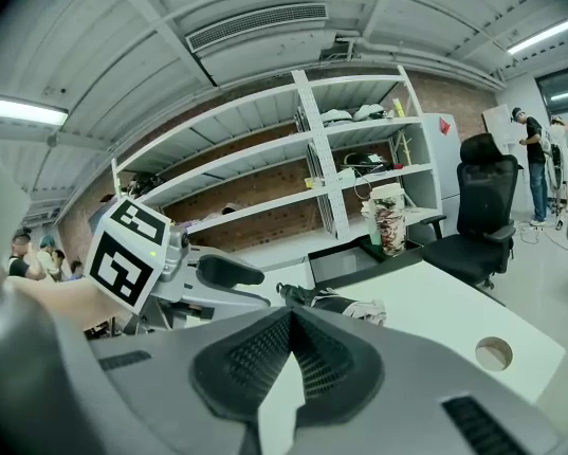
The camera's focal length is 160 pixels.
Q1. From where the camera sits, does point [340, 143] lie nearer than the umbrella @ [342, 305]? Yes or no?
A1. No.

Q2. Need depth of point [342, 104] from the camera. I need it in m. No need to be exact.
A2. About 1.37 m.

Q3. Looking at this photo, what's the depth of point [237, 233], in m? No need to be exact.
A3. About 1.88 m.

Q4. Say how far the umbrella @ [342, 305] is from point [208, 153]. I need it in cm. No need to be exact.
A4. About 205 cm.

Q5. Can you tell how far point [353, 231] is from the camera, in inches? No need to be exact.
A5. About 50 in.

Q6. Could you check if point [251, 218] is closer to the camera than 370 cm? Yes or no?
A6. Yes.

